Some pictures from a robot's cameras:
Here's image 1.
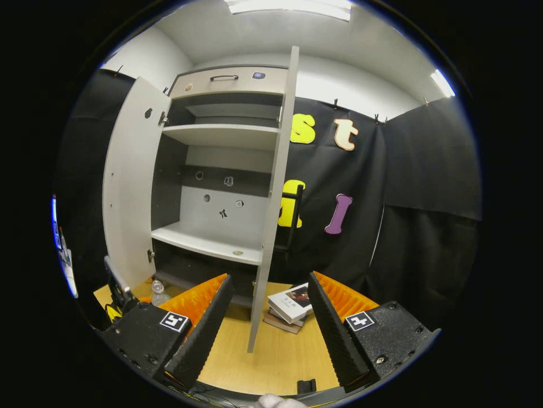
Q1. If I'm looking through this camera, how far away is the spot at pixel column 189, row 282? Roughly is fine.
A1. 22 inches

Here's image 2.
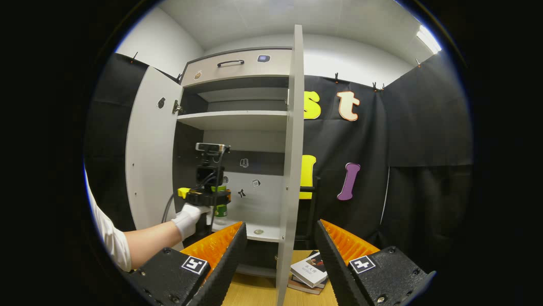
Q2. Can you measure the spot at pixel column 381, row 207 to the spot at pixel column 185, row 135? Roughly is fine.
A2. 54 inches

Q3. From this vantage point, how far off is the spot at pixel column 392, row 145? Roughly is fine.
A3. 34 inches

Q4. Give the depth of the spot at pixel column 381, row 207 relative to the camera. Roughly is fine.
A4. 35 inches

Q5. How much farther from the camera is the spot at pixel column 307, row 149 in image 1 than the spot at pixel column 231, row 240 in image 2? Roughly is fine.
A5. 34 inches

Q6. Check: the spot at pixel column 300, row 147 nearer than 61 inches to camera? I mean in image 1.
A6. Yes

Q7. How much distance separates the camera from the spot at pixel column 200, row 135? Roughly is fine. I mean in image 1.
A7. 22 inches

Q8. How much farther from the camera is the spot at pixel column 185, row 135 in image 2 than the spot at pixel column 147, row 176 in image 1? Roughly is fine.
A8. 5 inches

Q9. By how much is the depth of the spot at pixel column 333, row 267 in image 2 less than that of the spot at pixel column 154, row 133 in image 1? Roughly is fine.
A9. 15 inches

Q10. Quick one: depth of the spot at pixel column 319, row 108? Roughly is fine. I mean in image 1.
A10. 36 inches

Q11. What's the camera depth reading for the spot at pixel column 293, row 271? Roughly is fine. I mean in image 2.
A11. 18 inches

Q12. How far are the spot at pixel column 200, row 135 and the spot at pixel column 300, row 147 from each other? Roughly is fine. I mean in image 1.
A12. 24 inches

